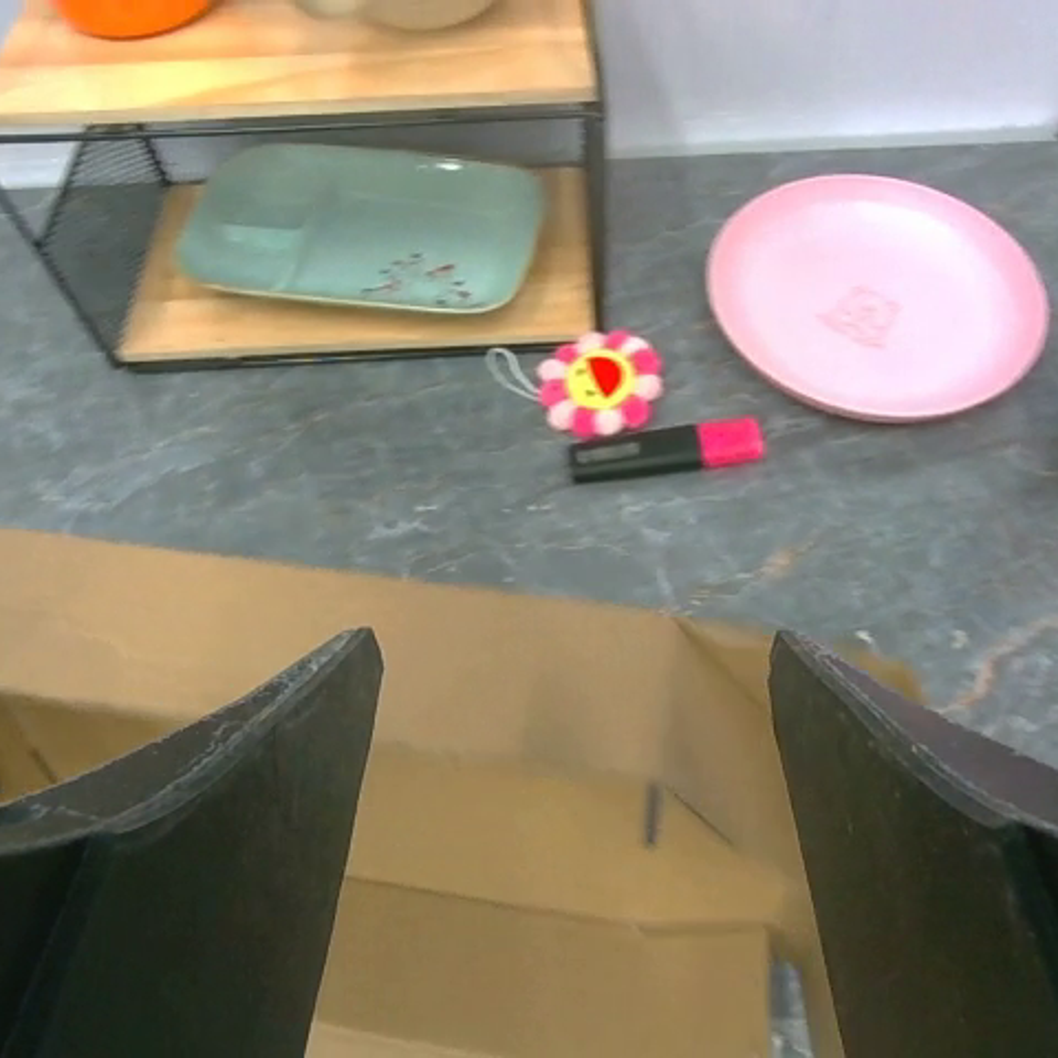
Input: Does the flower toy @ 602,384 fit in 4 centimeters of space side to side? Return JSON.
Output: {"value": false}
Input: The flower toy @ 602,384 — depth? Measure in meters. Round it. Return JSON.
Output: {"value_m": 0.49}
